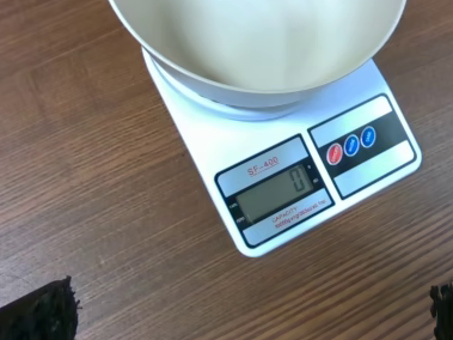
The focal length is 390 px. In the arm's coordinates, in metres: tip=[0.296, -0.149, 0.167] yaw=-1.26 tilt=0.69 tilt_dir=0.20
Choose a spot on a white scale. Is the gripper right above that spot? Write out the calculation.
White scale: pixel (289, 168)
Going straight down, the gripper lands at: (237, 273)
Offset right in the image ≈ 0.033 m
Offset up in the image ≈ 0.071 m
Image right, in the arm's axes = (cos(yaw), sin(yaw)) = (cos(-1.26), sin(-1.26)) = (0.306, -0.952)
Image up, in the arm's axes = (-sin(yaw), cos(yaw)) = (0.952, 0.306)
Move = offset right × image right + offset up × image up = 0.033 × (0.306, -0.952) + 0.071 × (0.952, 0.306) = (0.078, -0.010) m
New position = tip + move = (0.296, -0.149) + (0.078, -0.010) = (0.374, -0.159) m
Length of the move = √(0.078² + (-0.010)²) = 0.079 m
Lined up (within 0.02 m)? 0.079 ≥ 0.02, so no
